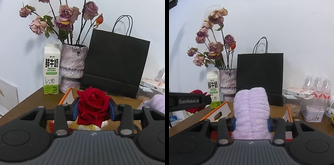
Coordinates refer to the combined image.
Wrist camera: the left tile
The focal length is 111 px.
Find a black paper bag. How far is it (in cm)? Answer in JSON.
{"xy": [115, 66], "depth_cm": 45.6}
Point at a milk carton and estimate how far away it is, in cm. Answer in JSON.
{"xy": [51, 69], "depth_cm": 46.0}
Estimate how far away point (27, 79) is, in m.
0.686
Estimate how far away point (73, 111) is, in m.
0.099
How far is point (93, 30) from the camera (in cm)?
44.3
